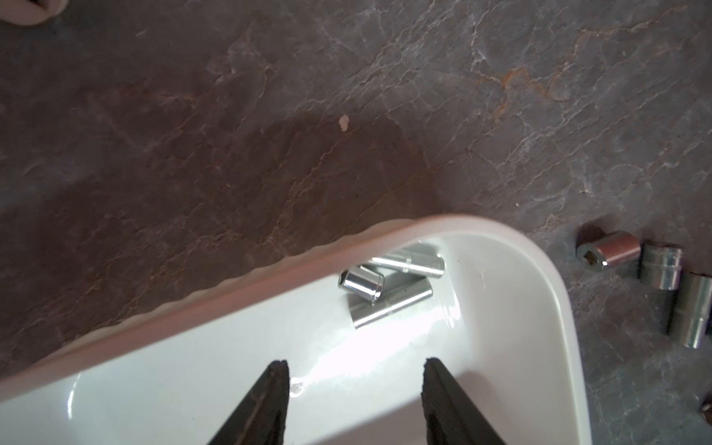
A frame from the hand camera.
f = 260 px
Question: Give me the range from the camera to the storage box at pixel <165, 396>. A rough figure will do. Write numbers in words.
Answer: Fourteen centimetres

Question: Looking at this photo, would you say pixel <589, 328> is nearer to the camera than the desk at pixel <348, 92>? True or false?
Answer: False

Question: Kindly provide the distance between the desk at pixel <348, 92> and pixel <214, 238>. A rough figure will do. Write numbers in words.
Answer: Ten centimetres

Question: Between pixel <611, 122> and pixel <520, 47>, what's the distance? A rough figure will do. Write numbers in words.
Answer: Seven centimetres

